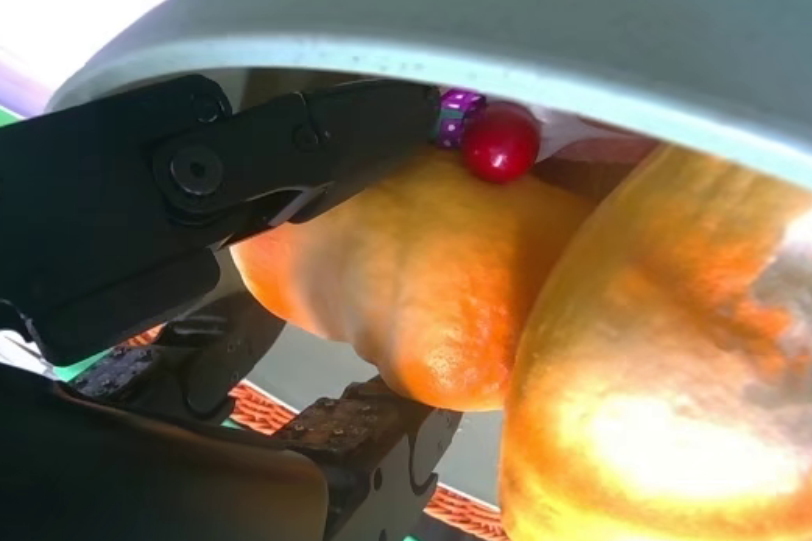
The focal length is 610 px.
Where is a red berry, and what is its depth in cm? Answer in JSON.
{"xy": [502, 136], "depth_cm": 10.2}
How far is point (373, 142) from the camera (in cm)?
9.5
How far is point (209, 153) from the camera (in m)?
0.08
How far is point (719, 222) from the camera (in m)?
0.07
